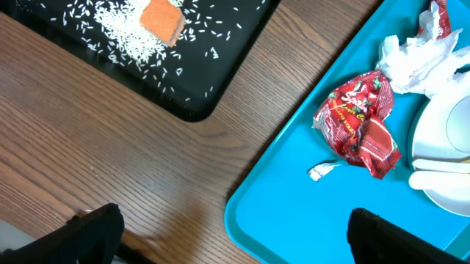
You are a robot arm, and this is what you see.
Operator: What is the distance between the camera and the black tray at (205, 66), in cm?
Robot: 28.2cm.
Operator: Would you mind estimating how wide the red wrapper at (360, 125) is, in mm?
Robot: 111mm.
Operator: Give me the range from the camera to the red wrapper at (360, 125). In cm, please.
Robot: 27.5cm.
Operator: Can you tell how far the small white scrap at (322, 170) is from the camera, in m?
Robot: 0.302m.
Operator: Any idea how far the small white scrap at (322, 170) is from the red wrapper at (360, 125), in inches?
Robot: 2.8in.
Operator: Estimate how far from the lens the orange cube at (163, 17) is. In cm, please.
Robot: 25.1cm.
